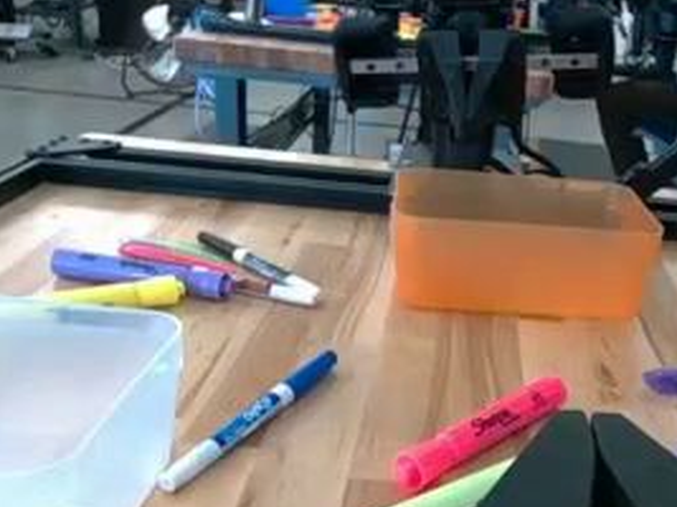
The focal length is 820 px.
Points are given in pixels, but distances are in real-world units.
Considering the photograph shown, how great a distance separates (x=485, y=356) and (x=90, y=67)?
202.42 inches

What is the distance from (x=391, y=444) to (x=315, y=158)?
18.91 inches

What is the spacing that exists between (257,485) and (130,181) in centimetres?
46.3

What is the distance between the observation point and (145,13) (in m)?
4.409

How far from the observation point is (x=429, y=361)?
49.5 cm

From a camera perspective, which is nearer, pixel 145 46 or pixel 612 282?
pixel 612 282

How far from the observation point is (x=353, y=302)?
1.884 ft

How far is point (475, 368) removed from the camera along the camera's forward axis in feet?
1.591

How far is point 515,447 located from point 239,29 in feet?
4.886

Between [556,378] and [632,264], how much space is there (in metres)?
0.140

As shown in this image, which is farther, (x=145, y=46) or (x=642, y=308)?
(x=145, y=46)

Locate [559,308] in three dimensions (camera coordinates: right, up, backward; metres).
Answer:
(0.152, -0.037, -0.552)

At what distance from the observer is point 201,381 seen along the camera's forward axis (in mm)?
471

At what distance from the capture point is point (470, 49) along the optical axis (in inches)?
21.60

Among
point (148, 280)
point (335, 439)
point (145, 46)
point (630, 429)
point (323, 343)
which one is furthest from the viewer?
point (145, 46)

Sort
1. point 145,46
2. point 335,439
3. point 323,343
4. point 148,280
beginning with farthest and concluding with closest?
point 145,46 → point 148,280 → point 323,343 → point 335,439

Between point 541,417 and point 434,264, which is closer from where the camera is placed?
point 541,417

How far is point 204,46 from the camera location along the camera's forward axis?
1.721 meters

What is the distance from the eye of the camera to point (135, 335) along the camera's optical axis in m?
0.396

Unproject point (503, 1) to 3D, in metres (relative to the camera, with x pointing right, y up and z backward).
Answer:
(0.111, 0.169, -0.553)

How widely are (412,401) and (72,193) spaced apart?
1.421 ft

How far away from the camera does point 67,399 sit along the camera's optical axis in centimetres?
41.5

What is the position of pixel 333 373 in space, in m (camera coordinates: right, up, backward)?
(-0.001, -0.069, -0.478)
